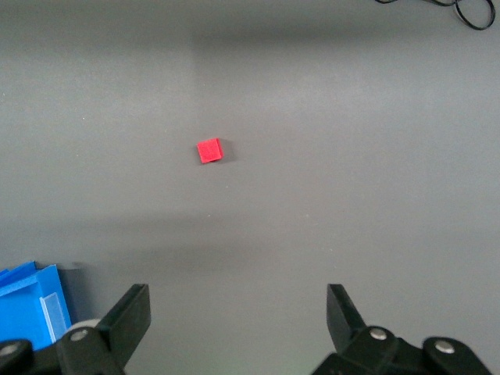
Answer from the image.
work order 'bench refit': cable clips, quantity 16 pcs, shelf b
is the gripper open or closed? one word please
open
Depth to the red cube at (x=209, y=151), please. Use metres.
0.550 m
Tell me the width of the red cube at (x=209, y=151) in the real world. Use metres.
0.046 m
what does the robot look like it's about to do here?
it looks like it's getting ready to pick something up off the surface.
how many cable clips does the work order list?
16 pcs
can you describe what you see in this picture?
a plain grey surface is seen from above, with a small red cube sitting on it. a blue object, maybe a box or bin, pokes in at the lower left, and a bit of black cable shows at the top right. two black gripper fingers reach in from the bottom edge.
